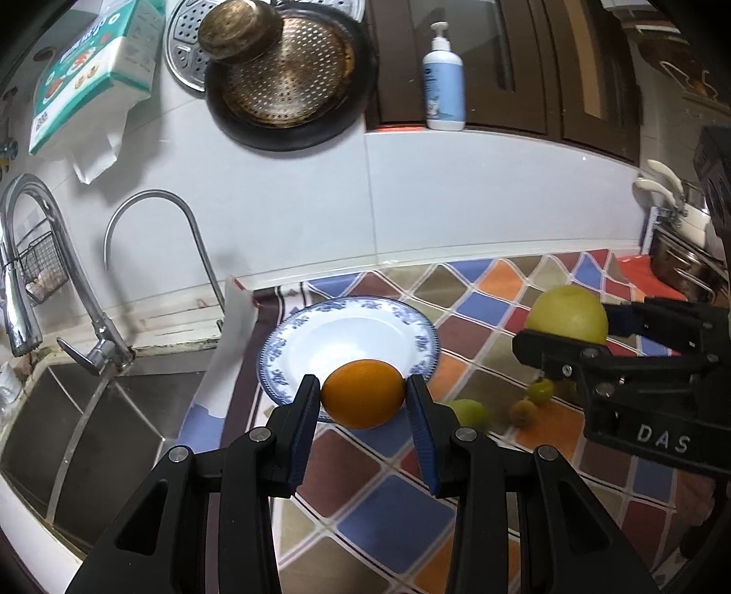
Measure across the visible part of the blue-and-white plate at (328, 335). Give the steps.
Physical size ≈ 22.3 cm
Edge pixels: (259, 360), (435, 330)
Size in the image = sqrt((435 - 259)^2 + (360 - 330)^2) = 179 px
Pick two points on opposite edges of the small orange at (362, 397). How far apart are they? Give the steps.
Physical size ≈ 2.9 cm
Edge pixels: (357, 360), (367, 428)
Size in the image = sqrt((367 - 357)^2 + (428 - 360)^2) = 69 px
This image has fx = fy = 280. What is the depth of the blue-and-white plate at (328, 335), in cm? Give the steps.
Depth = focal length * physical size / size in the image = 280 * 22.3 / 179 = 34.9 cm
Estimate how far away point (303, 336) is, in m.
0.371
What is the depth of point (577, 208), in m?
0.408
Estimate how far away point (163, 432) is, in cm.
28.0
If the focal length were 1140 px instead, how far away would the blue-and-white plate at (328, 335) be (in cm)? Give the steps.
Depth = focal length * physical size / size in the image = 1140 * 22.3 / 179 = 142.0 cm
